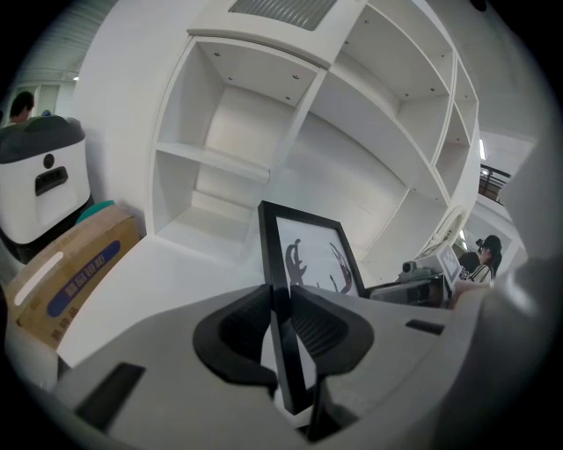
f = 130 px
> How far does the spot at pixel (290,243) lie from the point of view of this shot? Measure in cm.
13.6
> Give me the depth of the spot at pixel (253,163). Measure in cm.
42.6
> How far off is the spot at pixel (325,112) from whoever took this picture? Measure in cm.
33.8
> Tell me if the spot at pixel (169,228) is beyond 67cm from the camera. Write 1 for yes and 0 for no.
0
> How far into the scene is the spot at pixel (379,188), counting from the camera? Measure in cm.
54.9
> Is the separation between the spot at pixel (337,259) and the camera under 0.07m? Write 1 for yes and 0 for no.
0
